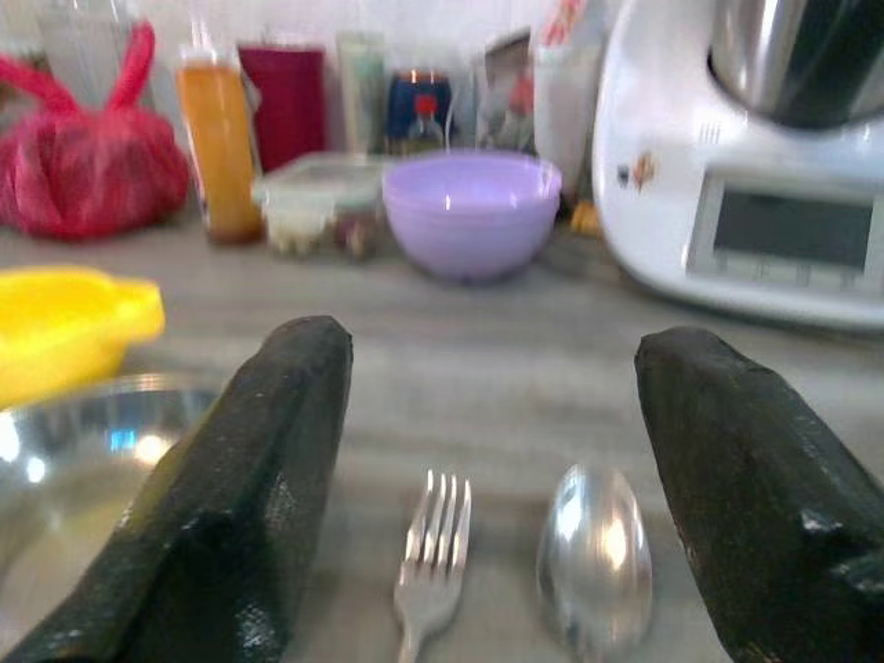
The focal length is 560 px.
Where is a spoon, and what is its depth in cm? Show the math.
Position in the image: (594, 560)
Edges: (537, 563), (651, 563)
Span in the image = 651 - 537 = 114 px
Physical span: about 4.1 cm
Distance = focal length * physical span / span in the image = 560 * 4.1 / 114 = 20.1 cm
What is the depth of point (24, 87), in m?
0.524
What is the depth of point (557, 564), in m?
0.202
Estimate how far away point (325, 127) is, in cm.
70.3
